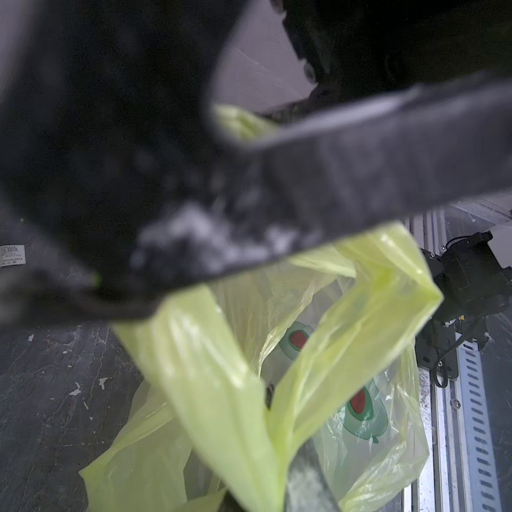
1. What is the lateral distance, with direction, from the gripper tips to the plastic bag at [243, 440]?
0.7 cm left.
